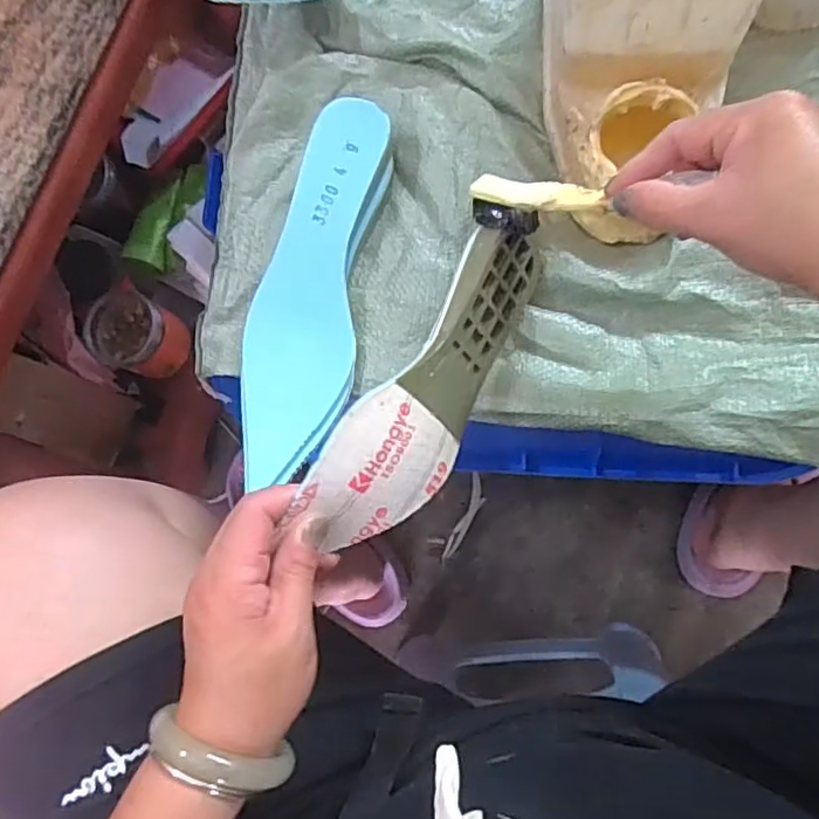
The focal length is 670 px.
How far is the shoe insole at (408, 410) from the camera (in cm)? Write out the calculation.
Opposite edges: (535, 251), (322, 551)
Physical size: about 21.0 cm
Size in the image = sqrt((535 - 322)^2 + (551 - 251)^2) = 368 px
Depth = focal length * physical size / size in the image = 670 * 21.0 / 368 = 38.2 cm
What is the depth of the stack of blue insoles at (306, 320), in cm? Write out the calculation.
Opposite edges: (343, 96), (270, 486)
Physical size: about 25.9 cm
Size in the image = sqrt((343 - 270)^2 + (486 - 96)^2) = 397 px
Depth = focal length * physical size / size in the image = 670 * 25.9 / 397 = 43.7 cm
